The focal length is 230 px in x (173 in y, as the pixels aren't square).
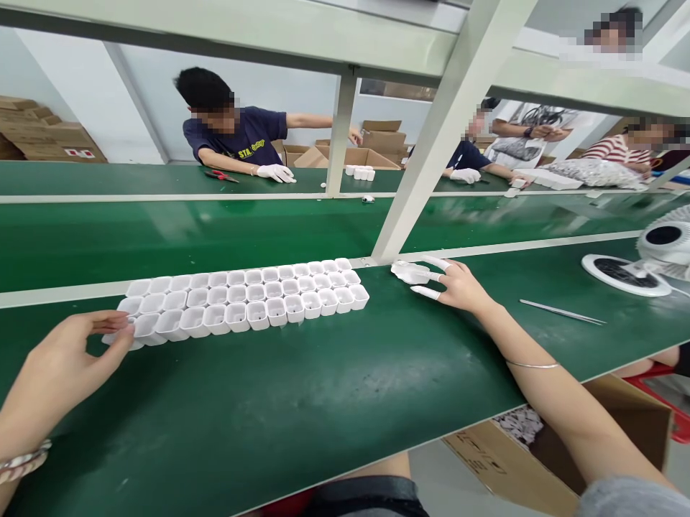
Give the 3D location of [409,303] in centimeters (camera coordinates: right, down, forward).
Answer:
(12.5, 11.5, 44.1)

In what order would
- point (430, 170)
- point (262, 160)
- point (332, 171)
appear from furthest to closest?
1. point (262, 160)
2. point (332, 171)
3. point (430, 170)

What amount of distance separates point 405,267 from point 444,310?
128 mm

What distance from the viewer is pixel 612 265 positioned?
2.045ft

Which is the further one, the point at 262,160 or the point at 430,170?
the point at 262,160

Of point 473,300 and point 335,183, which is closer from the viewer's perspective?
point 473,300

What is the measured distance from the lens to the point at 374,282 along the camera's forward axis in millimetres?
477

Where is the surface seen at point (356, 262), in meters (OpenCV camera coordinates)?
(0.028, 0.011, 0.525)

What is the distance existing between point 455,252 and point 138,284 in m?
0.618

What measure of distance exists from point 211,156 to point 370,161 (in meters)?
1.040

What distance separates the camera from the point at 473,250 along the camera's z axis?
555mm

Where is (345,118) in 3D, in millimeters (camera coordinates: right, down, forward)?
(1, -489, 606)

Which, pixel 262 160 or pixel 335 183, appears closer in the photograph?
pixel 335 183

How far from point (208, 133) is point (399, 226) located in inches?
36.47

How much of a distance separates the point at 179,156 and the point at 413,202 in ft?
11.423

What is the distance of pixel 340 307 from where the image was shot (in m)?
0.403

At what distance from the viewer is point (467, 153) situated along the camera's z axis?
1.374 metres

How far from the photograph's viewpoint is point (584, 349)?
41.2cm

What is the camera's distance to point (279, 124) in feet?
3.434

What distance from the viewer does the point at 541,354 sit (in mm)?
334

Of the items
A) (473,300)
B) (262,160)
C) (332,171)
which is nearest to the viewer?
(473,300)

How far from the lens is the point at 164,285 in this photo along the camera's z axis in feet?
1.182

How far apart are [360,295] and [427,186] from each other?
10.17 inches
